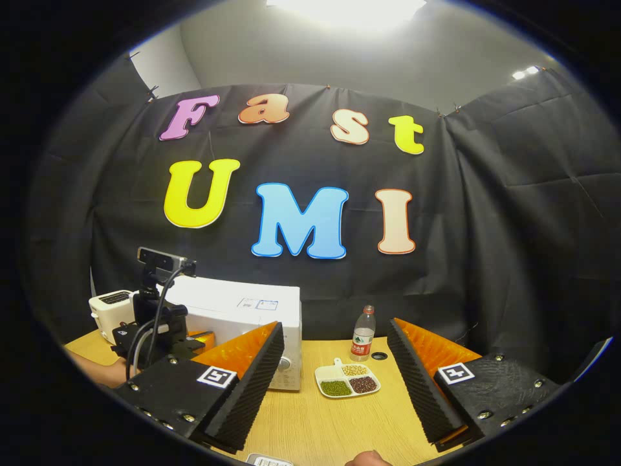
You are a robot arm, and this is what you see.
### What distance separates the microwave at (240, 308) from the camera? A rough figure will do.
About 41 centimeters

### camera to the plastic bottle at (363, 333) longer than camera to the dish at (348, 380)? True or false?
True

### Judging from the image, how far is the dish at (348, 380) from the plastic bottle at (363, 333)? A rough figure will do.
About 17 centimeters

